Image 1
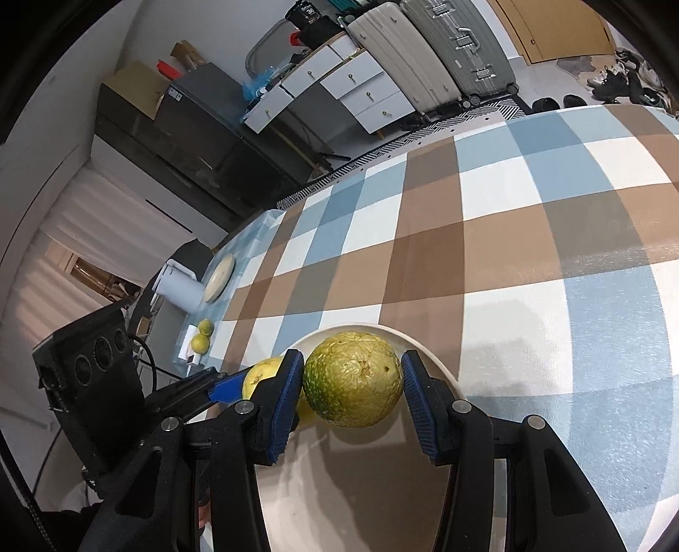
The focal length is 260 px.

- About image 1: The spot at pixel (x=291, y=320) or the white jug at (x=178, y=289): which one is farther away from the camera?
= white jug at (x=178, y=289)
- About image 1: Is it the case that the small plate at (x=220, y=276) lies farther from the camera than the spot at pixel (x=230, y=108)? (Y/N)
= N.
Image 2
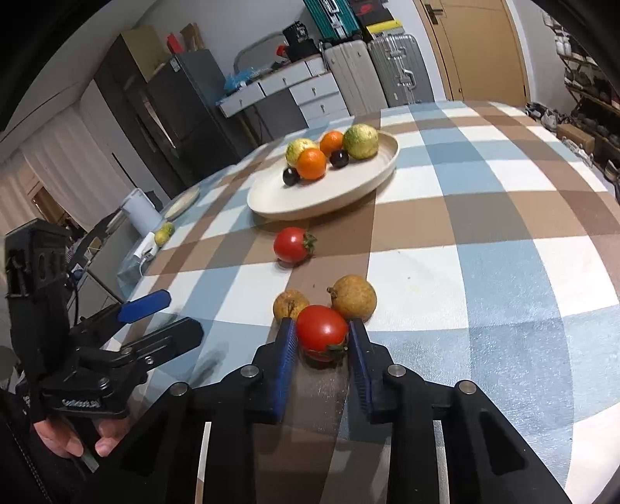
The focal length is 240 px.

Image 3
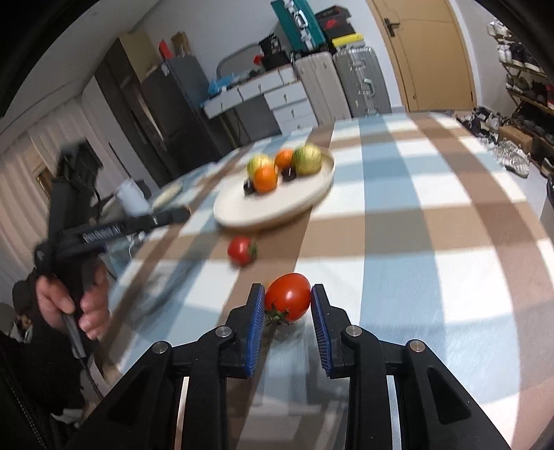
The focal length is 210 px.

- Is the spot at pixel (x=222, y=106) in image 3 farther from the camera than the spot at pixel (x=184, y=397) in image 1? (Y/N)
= Y.
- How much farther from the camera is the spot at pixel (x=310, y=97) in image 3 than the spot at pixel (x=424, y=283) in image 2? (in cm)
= 130.8
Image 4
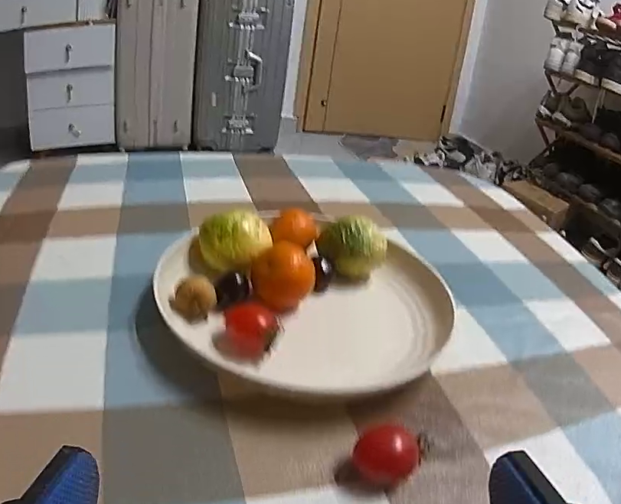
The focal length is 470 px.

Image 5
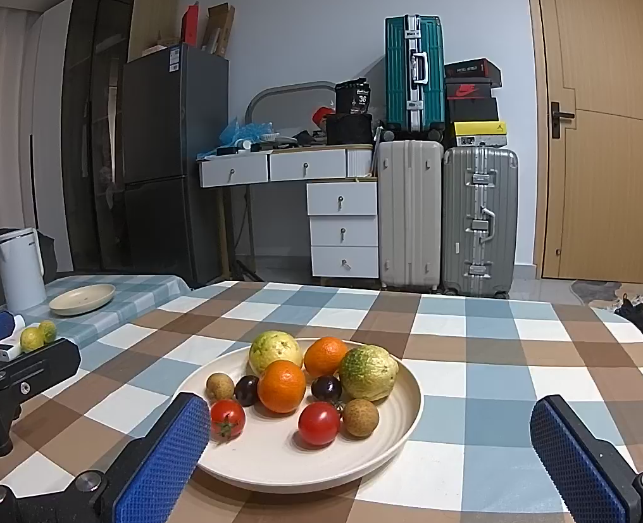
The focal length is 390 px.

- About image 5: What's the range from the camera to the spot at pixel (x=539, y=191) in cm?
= 195.8
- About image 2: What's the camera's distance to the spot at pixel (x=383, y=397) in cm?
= 6.6
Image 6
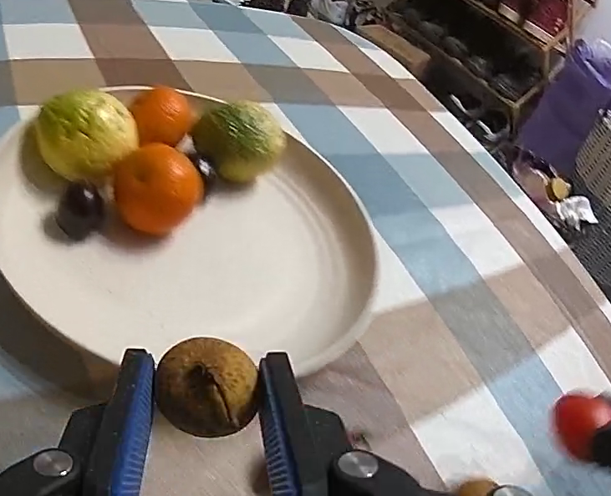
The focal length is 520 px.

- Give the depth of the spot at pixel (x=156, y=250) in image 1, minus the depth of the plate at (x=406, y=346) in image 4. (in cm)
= 226.4
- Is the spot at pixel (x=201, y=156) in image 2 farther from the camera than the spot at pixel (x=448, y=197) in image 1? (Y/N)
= Y.
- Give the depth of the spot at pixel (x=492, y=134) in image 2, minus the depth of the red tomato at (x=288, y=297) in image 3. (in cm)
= 12.2
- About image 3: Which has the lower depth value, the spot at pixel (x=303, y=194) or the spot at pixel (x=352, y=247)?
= spot at pixel (x=352, y=247)
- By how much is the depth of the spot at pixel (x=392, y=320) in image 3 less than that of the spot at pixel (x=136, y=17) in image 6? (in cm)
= 29.1
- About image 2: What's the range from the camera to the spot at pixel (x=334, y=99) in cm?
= 141.8
